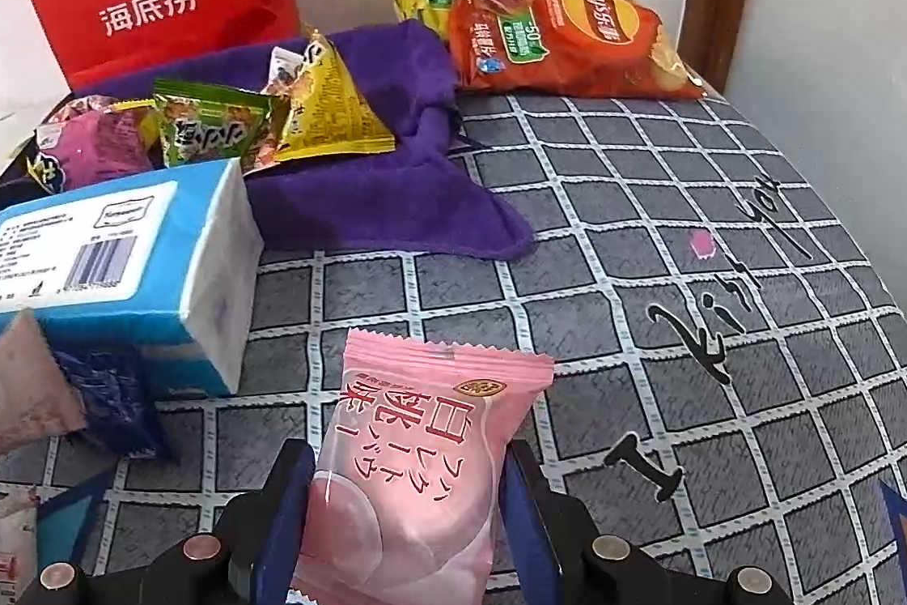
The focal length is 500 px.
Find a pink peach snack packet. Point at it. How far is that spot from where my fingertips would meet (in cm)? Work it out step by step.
Where the fingertips would meet: at (411, 462), depth ≈ 12.9 cm
Pink peach snack packet: at (394, 558), depth ≈ 9.8 cm
Ahead = object depth - fingertip depth = 9.8 - 12.9 = -3.1 cm
Right of the fingertips ≈ -0.4 cm
Down from the fingertips ≈ 1.3 cm
Straight-line distance = √(ahead² + right² + down²) = √((-3.1)² + (-0.4)² + 1.3²) = 3.4 cm
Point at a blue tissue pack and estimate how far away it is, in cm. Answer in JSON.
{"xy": [146, 262], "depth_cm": 16.1}
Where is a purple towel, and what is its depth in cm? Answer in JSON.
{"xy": [403, 199], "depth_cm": 21.9}
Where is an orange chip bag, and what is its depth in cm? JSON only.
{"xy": [551, 39], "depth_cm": 29.9}
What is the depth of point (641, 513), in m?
0.15
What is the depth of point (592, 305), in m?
0.20
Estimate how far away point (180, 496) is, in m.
0.17
